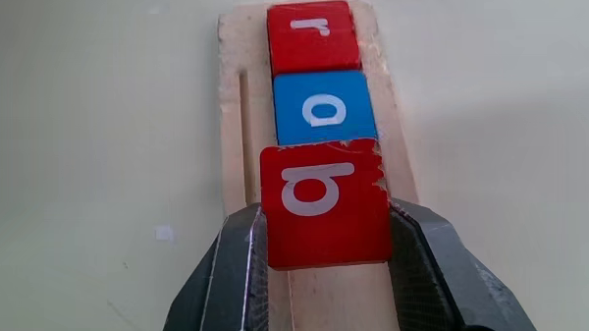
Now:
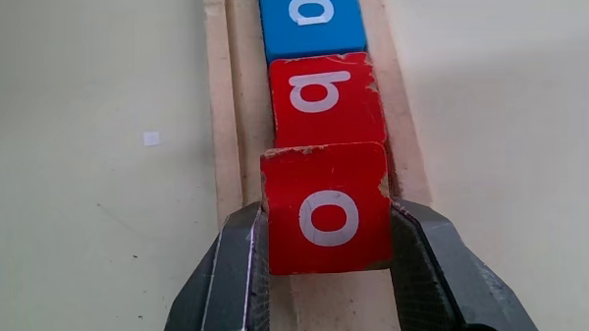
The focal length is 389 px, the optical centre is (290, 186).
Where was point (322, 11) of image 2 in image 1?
[335, 112]
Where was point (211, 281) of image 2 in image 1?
on the gripper
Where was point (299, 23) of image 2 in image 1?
[312, 124]
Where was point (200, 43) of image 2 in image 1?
[215, 139]
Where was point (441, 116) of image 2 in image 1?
[454, 221]
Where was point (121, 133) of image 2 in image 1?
[133, 228]
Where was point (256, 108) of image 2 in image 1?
hidden
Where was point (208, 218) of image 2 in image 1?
hidden
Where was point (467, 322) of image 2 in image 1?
on the gripper
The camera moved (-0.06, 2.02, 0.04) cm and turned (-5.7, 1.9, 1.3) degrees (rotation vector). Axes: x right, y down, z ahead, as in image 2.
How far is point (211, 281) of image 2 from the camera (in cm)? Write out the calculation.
In image 1: it moves with the camera, so can't triangulate
Depth by eye: about 6.7 cm
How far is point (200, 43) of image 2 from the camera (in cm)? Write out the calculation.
In image 1: (215, 139)
Lens distortion: small
Without the rotation = (215, 139) rotated by (5.7, -1.9, -1.3) degrees = (199, 101)
Parallax in y = 101 - 43 = 58 px
Pixels from centre = 101 - 186 = -85 px
Depth = (focal length * move down - pixels from centre * move ahead) / parallax = (389 * 2.02 - (-85) * 0.04) / 58 = (785.78 - (-3.4)) / 58 = 789.18 / 58 = 13.6 cm
